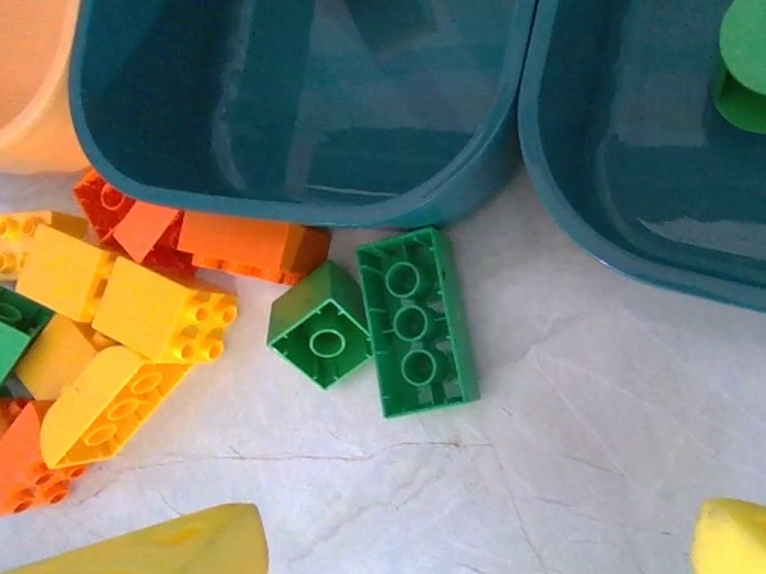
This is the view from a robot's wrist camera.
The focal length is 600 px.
The square yellow brick at [66, 270] closer than 20 inches to the fingertips? (Y/N) Y
What's the sideways correction so the jaws line up with the green lego at [411, 286]? Reply in plain English. I'd say 0.9 inches to the left.
What forward advance puts the fingertips level with the green lego at [411, 286]? Reply in plain English. 5.4 inches along the approach axis.
